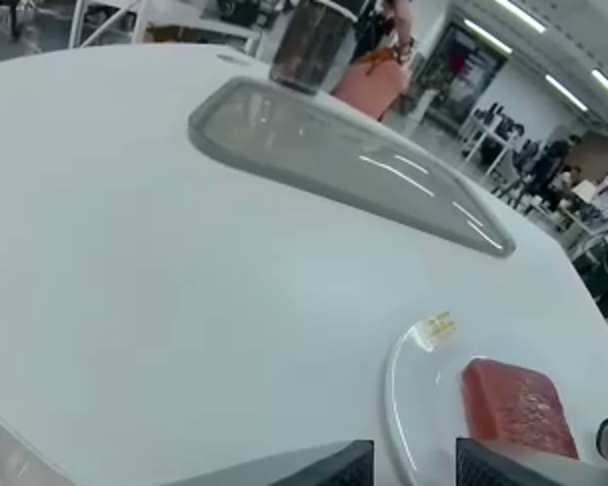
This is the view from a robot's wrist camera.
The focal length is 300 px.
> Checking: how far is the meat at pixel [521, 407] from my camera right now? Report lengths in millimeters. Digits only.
101
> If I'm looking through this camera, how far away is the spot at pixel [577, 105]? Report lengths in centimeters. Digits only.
384.8
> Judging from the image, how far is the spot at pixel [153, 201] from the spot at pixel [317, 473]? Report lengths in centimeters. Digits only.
16.1
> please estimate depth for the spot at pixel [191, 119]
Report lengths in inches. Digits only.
9.8
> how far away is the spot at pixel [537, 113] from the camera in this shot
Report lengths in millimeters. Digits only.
4304
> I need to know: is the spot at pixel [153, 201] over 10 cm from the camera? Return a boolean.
true
